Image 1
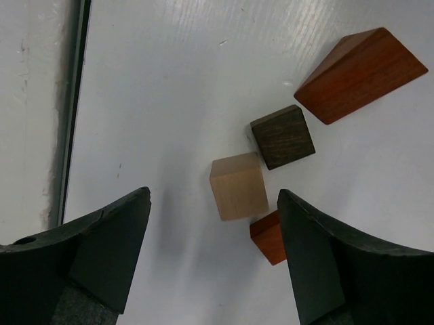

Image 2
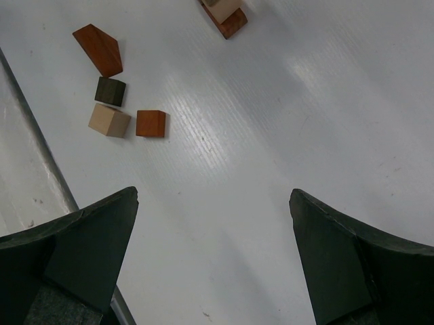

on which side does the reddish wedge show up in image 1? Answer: right
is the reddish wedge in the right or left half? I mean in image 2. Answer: left
